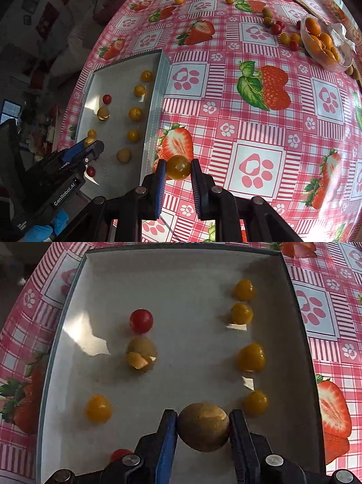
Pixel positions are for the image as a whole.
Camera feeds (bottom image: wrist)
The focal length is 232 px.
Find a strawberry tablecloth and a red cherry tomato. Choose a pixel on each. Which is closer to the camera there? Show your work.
Strawberry tablecloth: at (352, 325), depth: about 22.8 cm
Red cherry tomato: at (141, 320), depth: about 19.2 cm
Depths: 19.2 < 22.8
Closer: red cherry tomato
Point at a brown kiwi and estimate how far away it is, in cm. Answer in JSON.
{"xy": [204, 427], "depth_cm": 10.6}
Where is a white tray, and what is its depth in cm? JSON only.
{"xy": [186, 265], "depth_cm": 23.2}
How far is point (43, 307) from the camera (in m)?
0.192
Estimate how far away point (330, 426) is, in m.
0.182
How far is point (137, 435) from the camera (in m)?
0.169
